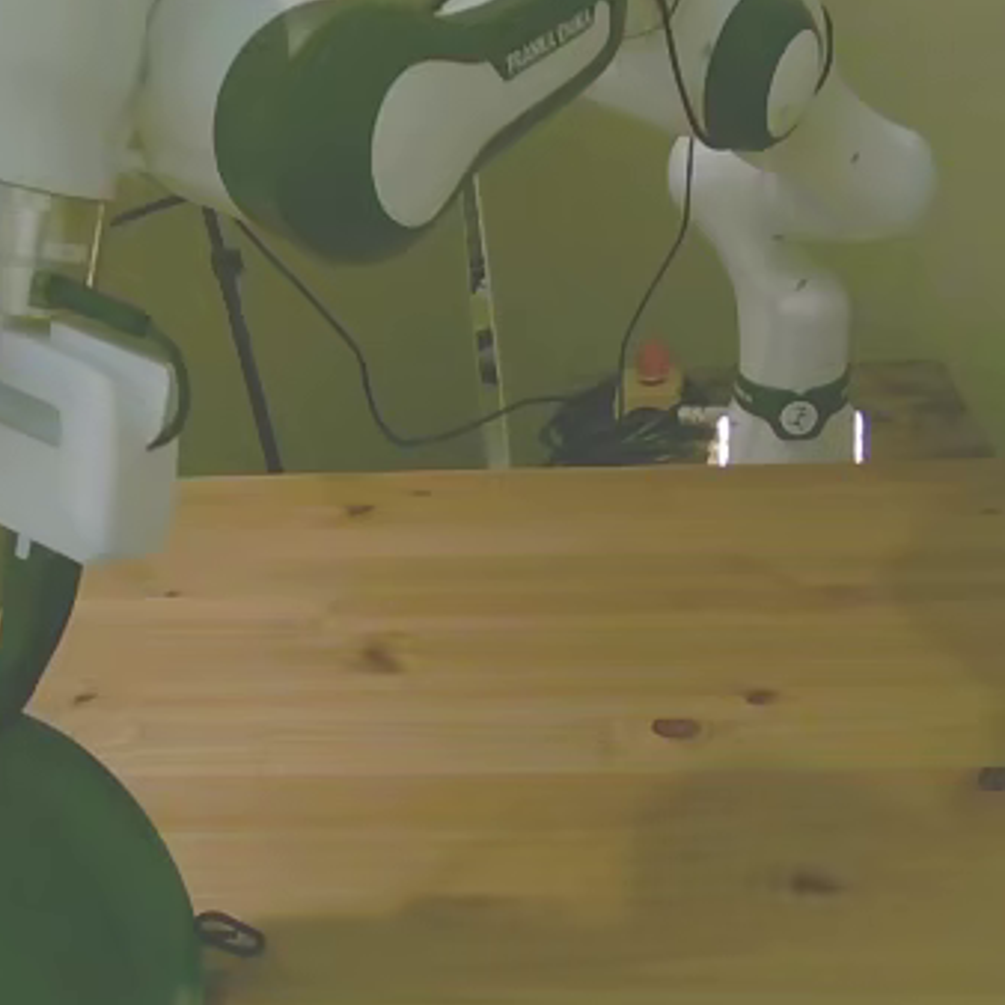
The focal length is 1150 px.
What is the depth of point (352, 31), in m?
0.411
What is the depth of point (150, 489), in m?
0.427
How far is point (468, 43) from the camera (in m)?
0.455
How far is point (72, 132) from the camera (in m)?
0.409
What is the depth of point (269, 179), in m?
0.419
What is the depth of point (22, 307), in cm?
41.6
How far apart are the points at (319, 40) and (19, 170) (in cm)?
11.3
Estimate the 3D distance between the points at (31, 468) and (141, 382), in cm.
5.3
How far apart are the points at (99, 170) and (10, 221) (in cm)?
4.0
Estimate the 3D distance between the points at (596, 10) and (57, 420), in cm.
31.4
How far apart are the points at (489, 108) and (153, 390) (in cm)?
18.1
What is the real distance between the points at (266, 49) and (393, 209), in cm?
6.9
